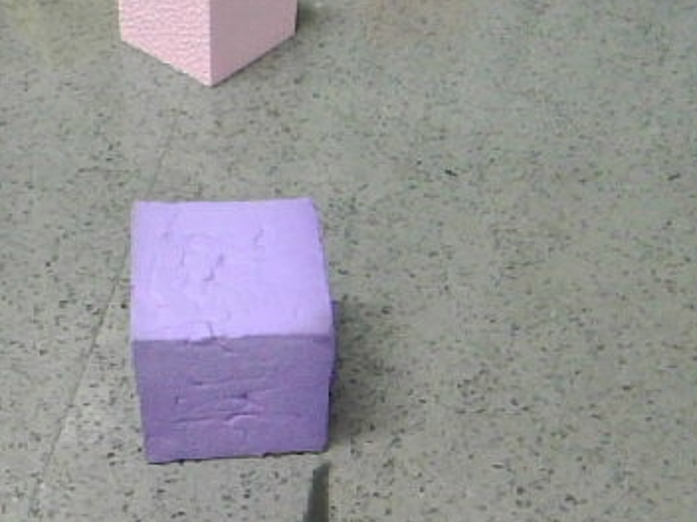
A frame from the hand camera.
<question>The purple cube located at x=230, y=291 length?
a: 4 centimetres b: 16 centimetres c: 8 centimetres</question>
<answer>c</answer>
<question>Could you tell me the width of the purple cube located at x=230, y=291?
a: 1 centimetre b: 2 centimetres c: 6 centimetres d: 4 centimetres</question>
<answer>c</answer>
